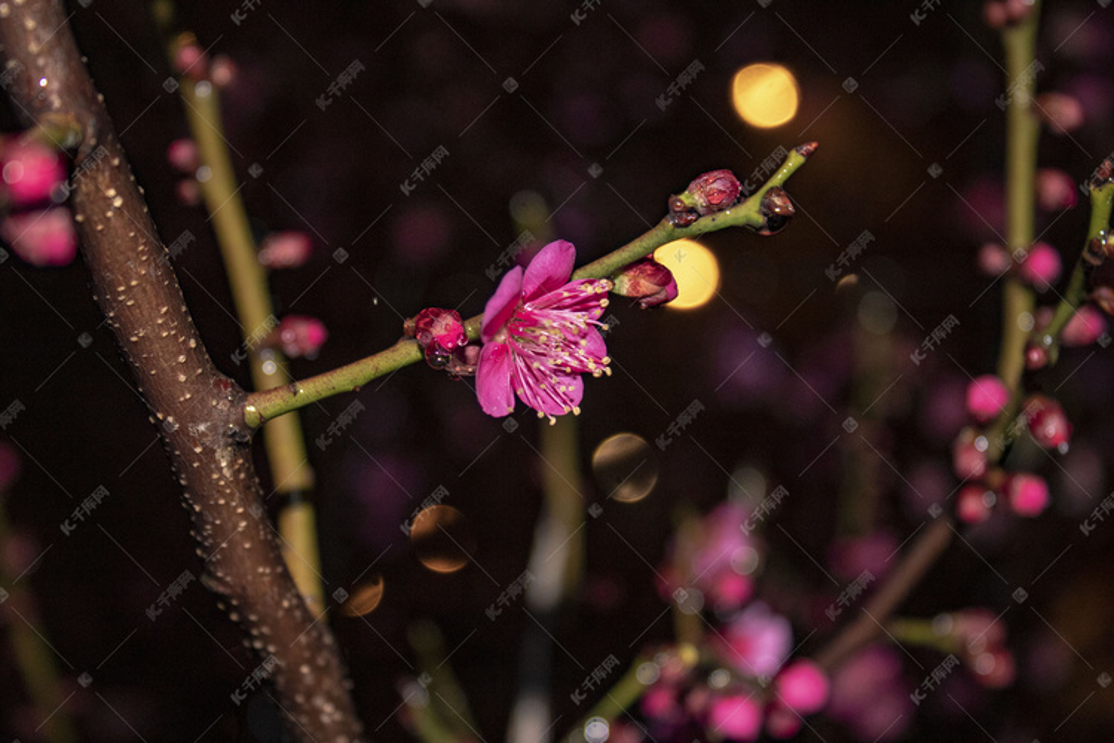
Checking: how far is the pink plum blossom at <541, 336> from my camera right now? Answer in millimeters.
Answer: Approximately 129 millimeters
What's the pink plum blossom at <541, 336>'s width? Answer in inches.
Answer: Approximately 1.1 inches
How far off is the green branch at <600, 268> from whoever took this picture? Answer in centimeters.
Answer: Approximately 8.8 centimeters
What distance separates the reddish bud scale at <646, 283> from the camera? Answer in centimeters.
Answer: Approximately 9.3 centimeters
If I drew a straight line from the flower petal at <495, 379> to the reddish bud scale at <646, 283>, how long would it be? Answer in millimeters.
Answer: Approximately 25 millimeters
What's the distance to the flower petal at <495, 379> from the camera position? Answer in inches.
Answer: Approximately 4.2 inches
